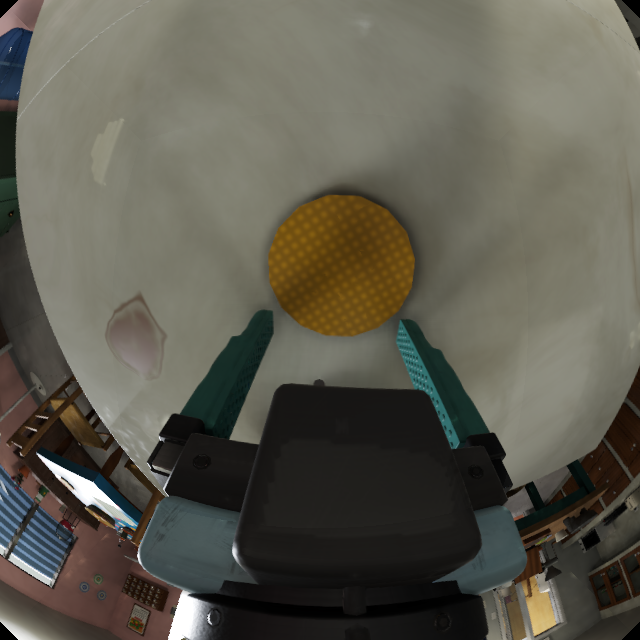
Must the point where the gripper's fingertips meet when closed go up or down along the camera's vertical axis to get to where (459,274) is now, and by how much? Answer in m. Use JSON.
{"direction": "up", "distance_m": 0.034}

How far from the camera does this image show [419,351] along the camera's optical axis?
12.7 cm

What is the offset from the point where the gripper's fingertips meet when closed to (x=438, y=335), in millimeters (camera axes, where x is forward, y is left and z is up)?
(7, -74, -7)

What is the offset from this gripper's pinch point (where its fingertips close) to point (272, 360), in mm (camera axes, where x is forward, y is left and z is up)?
(22, 45, -26)

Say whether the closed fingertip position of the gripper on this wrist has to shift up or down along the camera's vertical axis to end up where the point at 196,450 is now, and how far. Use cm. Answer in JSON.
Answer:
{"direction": "down", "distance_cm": 2.8}

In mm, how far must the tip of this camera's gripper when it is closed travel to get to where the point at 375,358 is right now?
41

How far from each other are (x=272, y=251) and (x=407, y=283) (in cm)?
8.4

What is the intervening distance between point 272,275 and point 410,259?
8.4 centimetres

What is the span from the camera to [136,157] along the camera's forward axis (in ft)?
0.427

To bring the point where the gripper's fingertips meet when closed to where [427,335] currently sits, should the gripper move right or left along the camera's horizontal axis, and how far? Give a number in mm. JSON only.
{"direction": "right", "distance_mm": 65}

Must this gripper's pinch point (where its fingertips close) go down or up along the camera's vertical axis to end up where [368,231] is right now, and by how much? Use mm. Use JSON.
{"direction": "up", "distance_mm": 55}

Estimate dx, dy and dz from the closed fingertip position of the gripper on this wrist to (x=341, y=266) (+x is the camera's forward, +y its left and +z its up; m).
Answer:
(-0.014, -0.002, 0.036)

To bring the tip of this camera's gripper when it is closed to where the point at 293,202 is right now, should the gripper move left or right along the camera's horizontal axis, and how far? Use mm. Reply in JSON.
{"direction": "left", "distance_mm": 26}

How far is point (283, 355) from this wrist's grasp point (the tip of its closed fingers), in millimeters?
47

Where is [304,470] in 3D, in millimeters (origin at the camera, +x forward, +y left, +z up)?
(32, 2, -20)

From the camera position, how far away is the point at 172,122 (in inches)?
4.78

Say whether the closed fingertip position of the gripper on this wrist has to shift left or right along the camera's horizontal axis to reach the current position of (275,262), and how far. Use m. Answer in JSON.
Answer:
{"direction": "left", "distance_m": 0.037}

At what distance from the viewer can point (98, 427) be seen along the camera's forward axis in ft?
5.978

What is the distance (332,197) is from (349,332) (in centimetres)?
8.5

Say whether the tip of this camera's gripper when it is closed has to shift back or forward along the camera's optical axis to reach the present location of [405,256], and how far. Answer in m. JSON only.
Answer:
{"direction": "back", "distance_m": 0.019}
